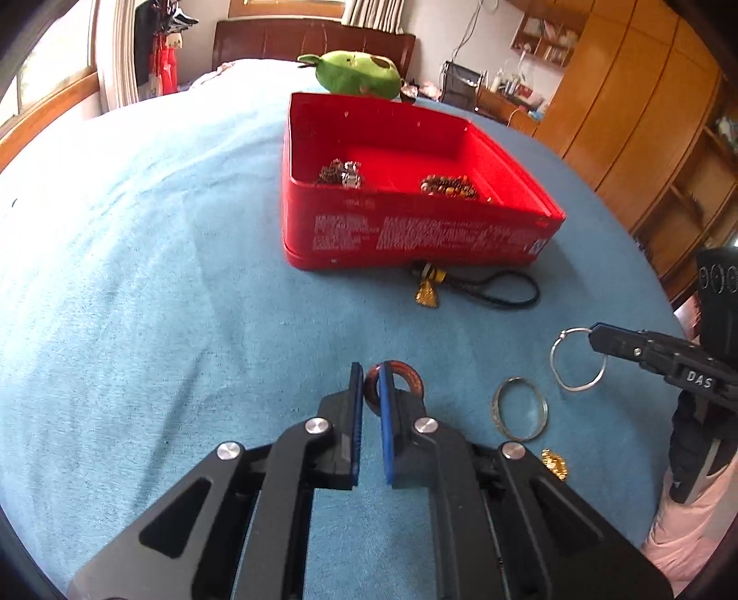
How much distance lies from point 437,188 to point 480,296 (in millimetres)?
145

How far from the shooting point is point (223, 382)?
0.458 ft

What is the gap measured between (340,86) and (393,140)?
24.7 cm

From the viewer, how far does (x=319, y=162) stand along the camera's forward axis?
0.288 metres

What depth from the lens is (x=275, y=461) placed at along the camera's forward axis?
0.206 feet

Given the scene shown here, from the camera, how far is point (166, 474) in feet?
0.331

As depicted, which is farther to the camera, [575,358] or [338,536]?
[575,358]

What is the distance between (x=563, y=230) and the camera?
351 mm

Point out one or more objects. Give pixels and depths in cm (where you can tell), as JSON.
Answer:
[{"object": "blue bedspread", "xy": [162, 300], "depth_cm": 15.4}, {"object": "patterned bangle", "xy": [520, 409]}, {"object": "black cord", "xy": [501, 289]}, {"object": "red box", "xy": [415, 236], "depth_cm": 19.2}, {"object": "reddish-brown ring", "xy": [414, 374]}, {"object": "thin silver hoop", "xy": [577, 359]}]

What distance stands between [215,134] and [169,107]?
0.255 m

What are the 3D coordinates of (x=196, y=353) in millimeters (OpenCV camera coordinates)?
(-102, 29, 143)

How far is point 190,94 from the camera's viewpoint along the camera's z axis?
1.333 feet

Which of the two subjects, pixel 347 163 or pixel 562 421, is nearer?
pixel 562 421

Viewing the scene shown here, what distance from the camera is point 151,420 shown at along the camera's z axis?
0.114m

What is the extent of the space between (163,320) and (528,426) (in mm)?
259

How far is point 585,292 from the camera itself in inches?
10.83

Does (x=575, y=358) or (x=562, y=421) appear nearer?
(x=562, y=421)

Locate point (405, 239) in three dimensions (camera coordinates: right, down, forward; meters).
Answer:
(0.025, -0.044, 0.193)
